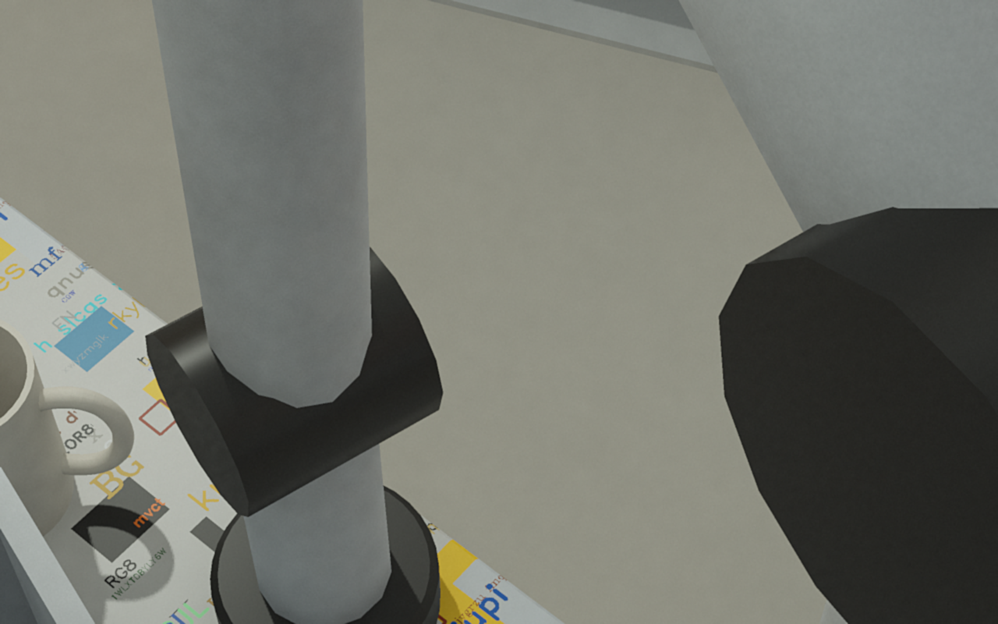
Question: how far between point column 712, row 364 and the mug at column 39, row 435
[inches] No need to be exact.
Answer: About 44 inches, straight-line.

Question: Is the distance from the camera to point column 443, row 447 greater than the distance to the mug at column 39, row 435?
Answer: Yes.

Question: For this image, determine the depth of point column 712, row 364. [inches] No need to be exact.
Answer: About 75 inches from the camera.

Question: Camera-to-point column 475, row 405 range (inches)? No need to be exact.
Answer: Roughly 74 inches from the viewpoint.

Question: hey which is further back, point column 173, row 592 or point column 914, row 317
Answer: My answer is point column 173, row 592.

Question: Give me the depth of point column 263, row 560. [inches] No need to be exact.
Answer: About 32 inches from the camera.

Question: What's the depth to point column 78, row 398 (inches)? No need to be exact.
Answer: It's 34 inches away.

